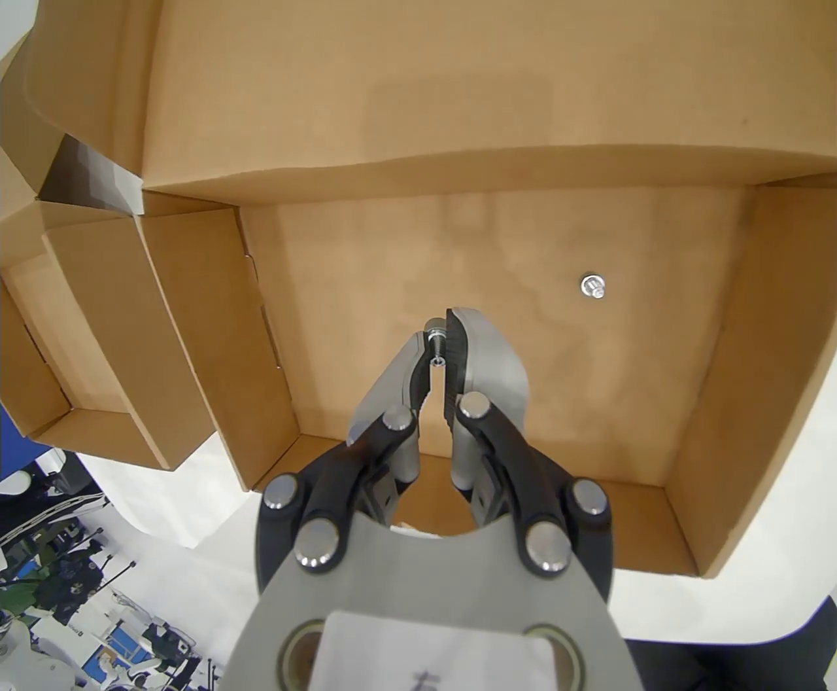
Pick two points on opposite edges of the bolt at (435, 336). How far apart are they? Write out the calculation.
Physical size: about 2.0 cm
Endpoints: (435, 317), (435, 366)
Size in the image = 366 - 317 = 49 px
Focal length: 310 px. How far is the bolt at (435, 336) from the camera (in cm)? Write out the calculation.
Depth = focal length * physical size / size in the image = 310 * 2.0 / 49 = 12.7 cm
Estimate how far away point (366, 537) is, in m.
0.061
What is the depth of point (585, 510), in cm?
6.7
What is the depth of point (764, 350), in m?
0.145
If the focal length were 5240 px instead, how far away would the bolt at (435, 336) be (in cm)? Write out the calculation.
Depth = focal length * physical size / size in the image = 5240 * 2.0 / 49 = 213.9 cm
